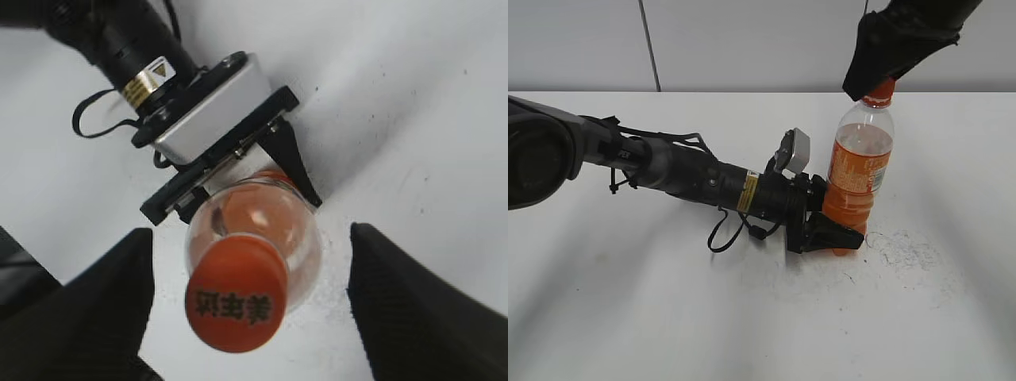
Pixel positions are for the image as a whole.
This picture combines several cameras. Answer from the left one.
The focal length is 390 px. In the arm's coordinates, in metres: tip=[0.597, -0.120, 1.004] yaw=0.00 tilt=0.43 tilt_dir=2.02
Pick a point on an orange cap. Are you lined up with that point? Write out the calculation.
Orange cap: pixel (236, 296)
Where the gripper would land: (251, 257)
Error right in the picture ≈ -0.001 m
Error up in the picture ≈ -0.006 m
Picture right, in the arm's axes = (cos(yaw), sin(yaw)) = (cos(0.00), sin(0.00)) = (1.000, 0.000)
Picture up, in the arm's axes = (-sin(yaw), cos(yaw)) = (0.000, 1.000)
Move = error right * picture right + error up * picture up = -0.001 * (1.000, 0.000) + (-0.006) * (0.000, 1.000) = (-0.001, -0.006) m
New position = tip + move = (0.597, -0.120) + (-0.001, -0.006) = (0.596, -0.126) m
Length of the move = sqrt((-0.001)^2 + (-0.006)^2) = 0.006 m
Lined up (within 0.02 m)? 0.006 < 0.02, so yes
